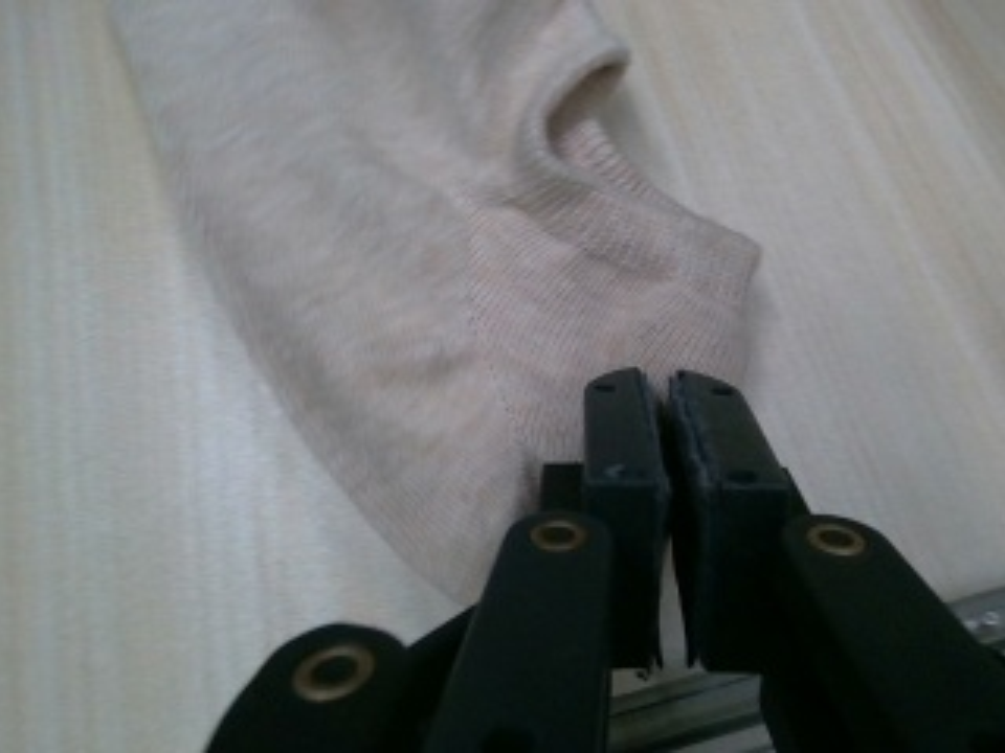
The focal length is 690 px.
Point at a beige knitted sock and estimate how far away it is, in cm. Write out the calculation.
Pixel: (453, 265)
Edge pixels: (241, 333), (614, 83)
Size in the image = √((614 - 241)² + (333 - 83)²) = 449 px
Actual size ≈ 8.2 cm
Distance from the camera = focal length · actual size / size in the image = 690 · 8.2 / 449 = 12.6 cm
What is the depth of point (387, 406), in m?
0.106
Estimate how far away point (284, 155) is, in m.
0.124
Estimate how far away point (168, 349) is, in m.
0.119
